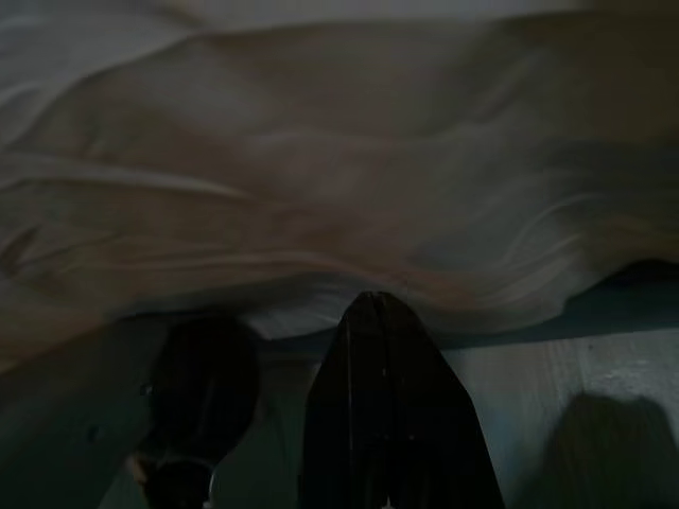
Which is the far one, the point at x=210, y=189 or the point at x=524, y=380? the point at x=524, y=380
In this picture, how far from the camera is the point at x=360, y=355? about 7.3 centimetres
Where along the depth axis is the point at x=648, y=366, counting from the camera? about 40.8 centimetres
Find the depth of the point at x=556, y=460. about 41.0 centimetres
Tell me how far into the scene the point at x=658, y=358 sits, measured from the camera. about 40.7 centimetres
